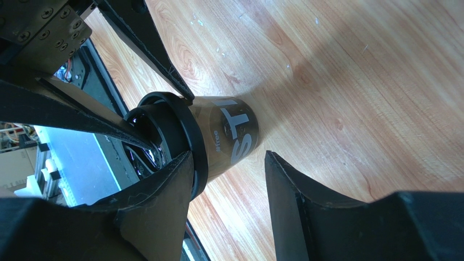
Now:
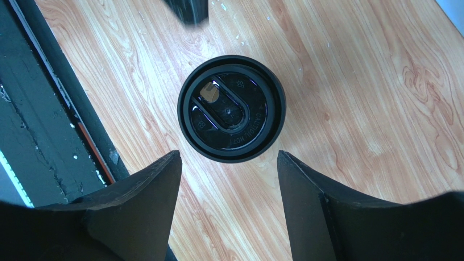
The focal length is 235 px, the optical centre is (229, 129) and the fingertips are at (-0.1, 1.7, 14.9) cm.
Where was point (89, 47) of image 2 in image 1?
[133, 92]
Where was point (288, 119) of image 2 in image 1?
[288, 134]
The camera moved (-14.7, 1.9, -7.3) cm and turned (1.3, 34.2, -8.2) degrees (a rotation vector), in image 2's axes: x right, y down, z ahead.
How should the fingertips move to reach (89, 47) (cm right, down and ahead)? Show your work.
Match in image 1: (133, 92)
Lens distortion: small
Corrected for the turn = (133, 92) rotated by (-1.3, -34.2, 8.2) degrees = (-109, 39)
Shift in x = -109 - 89 = -198 px
Pixels from centre = -109 - 229 = -338 px
Depth = (focal length * move right - pixels from centre * move ahead) / shift = (235 * (-14.7) - (-338) * (-7.3)) / (-198) = (-3454.5 - 2467.4) / (-198) = -5921.9 / (-198) = 29.9 cm
Right of the camera ≈ -18.0 cm
Down from the camera ≈ -10.6 cm
Offset = (right, down, depth) - fingertips = (-18.0, -10.6, 29.9) - (-0.1, 1.7, 14.9) = (-17.9, -12.3, 15.0) cm
Would closing now pinch that exact spot? no
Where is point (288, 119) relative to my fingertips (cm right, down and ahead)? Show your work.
Match in image 1: (288, 134)
Lens distortion: small
Corrected for the turn = (288, 134) rotated by (-1.3, -34.2, 8.2) degrees = (142, 138)
Shift in x = 142 - 288 = -146 px
Pixels from centre = 142 - 229 = -87 px
Depth = (focal length * move right - pixels from centre * move ahead) / shift = (235 * (-14.7) - (-87) * (-7.3)) / (-146) = (-3454.5 - 635.1) / (-146) = -4089.6 / (-146) = 28.0 cm
Right of the camera = (x - centre x) * depth / focal length = (288 - 229) * 28.0 / 235 = 7.0 cm
Down from the camera = (y - centre y) * depth / focal length = (119 - 129) * 28.0 / 235 = -1.2 cm
Offset = (right, down, depth) - fingertips = (7.0, -1.2, 28.0) - (-0.1, 1.7, 14.9) = (7.1, -2.9, 13.1) cm
Would closing now pinch that exact spot? no
